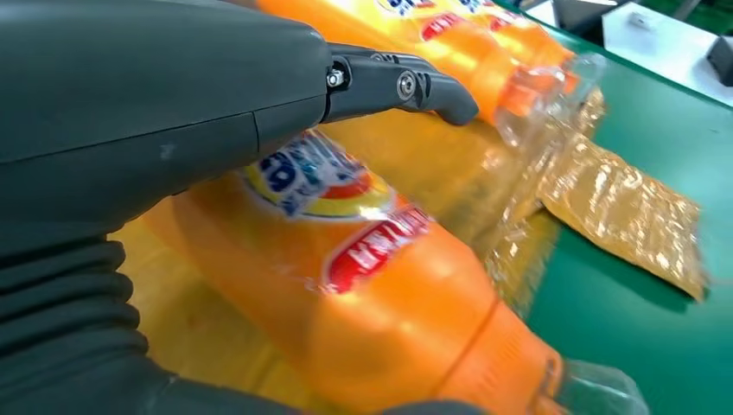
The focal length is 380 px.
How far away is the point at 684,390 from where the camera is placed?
167 mm

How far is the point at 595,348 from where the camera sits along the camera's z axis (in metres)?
0.17

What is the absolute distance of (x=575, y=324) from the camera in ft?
0.58

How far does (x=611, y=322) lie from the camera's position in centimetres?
18.2

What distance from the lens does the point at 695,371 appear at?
174mm

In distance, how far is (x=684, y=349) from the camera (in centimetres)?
18.1

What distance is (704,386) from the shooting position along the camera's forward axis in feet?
0.56

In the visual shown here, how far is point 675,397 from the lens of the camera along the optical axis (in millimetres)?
164
